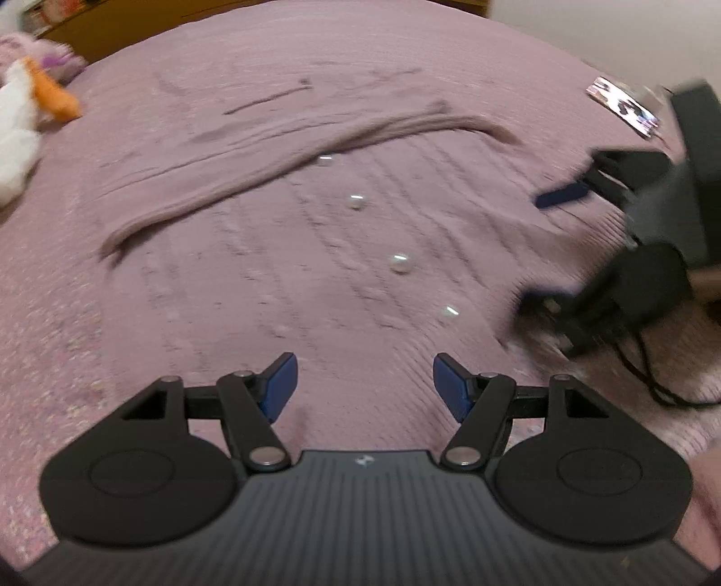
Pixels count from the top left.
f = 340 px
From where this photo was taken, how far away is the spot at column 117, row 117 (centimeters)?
43 centimeters

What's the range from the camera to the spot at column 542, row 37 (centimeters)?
147 centimeters

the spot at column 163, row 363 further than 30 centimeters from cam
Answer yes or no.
no

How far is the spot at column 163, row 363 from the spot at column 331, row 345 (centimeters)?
11 centimeters

